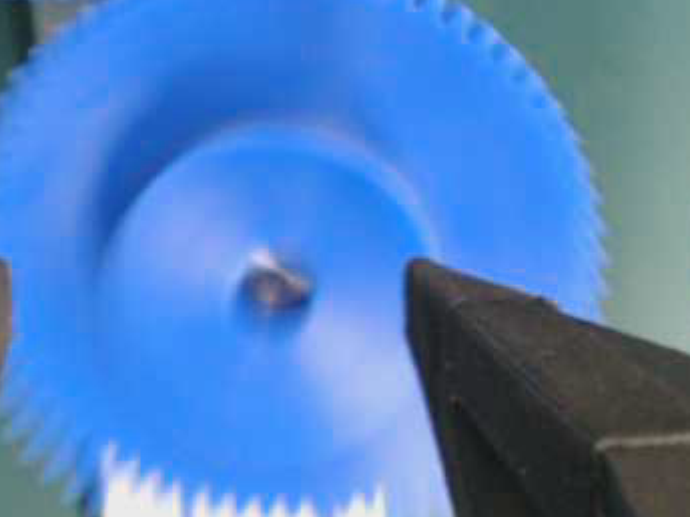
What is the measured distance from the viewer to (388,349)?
217 mm

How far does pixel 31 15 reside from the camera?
272 millimetres

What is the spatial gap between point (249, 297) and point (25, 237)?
0.127ft

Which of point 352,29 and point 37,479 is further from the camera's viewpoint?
point 37,479

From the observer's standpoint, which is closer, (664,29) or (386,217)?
(386,217)

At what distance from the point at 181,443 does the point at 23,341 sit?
0.033m

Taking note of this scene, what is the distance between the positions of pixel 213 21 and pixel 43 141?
0.034m

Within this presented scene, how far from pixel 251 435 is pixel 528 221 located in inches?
2.36

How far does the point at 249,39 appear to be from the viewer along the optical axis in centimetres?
20.4

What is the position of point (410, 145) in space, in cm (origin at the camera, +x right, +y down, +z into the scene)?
(1.1, -1.9, 21.0)

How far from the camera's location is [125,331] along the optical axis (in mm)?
215

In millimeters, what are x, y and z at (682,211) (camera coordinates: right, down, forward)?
(75, -11, 289)

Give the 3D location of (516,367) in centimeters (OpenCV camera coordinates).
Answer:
(1.5, 1.0, 11.7)

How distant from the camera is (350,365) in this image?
0.217 m

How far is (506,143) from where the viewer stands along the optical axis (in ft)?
0.684

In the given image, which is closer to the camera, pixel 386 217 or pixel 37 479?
pixel 386 217

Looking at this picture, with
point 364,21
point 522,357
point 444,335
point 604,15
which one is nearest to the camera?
point 522,357

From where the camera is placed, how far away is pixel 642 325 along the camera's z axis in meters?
0.296

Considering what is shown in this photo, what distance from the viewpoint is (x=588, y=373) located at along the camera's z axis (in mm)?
115

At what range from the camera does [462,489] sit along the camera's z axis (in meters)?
0.140

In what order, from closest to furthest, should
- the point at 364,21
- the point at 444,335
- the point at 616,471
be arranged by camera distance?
the point at 616,471
the point at 444,335
the point at 364,21

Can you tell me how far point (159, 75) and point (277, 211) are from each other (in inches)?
1.16

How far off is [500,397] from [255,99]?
0.098 meters
